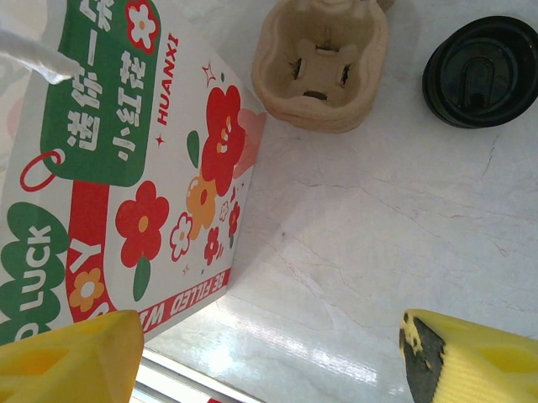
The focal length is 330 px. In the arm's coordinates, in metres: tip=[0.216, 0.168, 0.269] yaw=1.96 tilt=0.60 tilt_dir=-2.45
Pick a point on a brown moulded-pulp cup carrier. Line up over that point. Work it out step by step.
Brown moulded-pulp cup carrier: pixel (324, 63)
Going straight down, the gripper lands at: (319, 262)
Gap right in the picture: about 0.014 m
Gap up in the picture: about 0.189 m
Picture right, in the arm's axes = (cos(yaw), sin(yaw)) = (cos(1.96), sin(1.96)) = (-0.379, 0.925)
Picture up, in the arm's axes = (-sin(yaw), cos(yaw)) = (-0.925, -0.379)
Move = gap right * picture right + gap up * picture up = 0.014 * (-0.379, 0.925) + 0.189 * (-0.925, -0.379) = (-0.180, -0.059) m
New position = tip + move = (0.216, 0.168) + (-0.180, -0.059) = (0.036, 0.109) m
Length of the move = sqrt((-0.180)^2 + (-0.059)^2) = 0.189 m
Lined up already (within 0.02 m)? 0.189 >= 0.02, so no
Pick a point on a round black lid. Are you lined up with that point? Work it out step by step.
Round black lid: pixel (479, 71)
Going straight down, the gripper lands at: (319, 262)
Gap right in the picture: about 0.151 m
Gap up in the picture: about 0.171 m
Picture right, in the arm's axes = (cos(yaw), sin(yaw)) = (cos(1.96), sin(1.96)) = (-0.379, 0.925)
Picture up, in the arm's axes = (-sin(yaw), cos(yaw)) = (-0.925, -0.379)
Move = gap right * picture right + gap up * picture up = 0.151 * (-0.379, 0.925) + 0.171 * (-0.925, -0.379) = (-0.215, 0.075) m
New position = tip + move = (0.216, 0.168) + (-0.215, 0.075) = (0.001, 0.243) m
Length of the move = sqrt((-0.215)^2 + 0.075^2) = 0.228 m
Lined up (within 0.02 m)? 0.228 >= 0.02, so no
